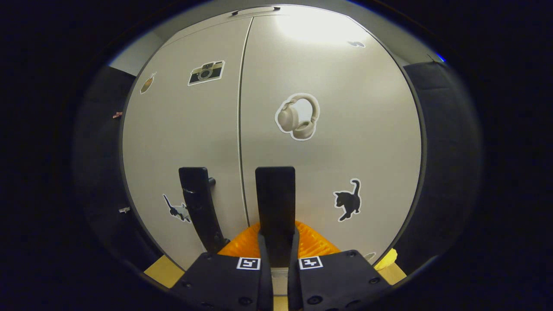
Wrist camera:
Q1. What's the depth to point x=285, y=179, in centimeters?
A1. 9.6cm, roughly.

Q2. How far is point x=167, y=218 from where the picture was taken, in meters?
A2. Depth: 0.139m.

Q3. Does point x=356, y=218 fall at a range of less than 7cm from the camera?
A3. no

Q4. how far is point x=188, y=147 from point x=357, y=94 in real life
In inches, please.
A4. About 7.8in apart.

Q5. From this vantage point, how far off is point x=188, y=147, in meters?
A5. Maybe 0.130m.

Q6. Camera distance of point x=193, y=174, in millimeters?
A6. Roughly 94mm from the viewpoint.

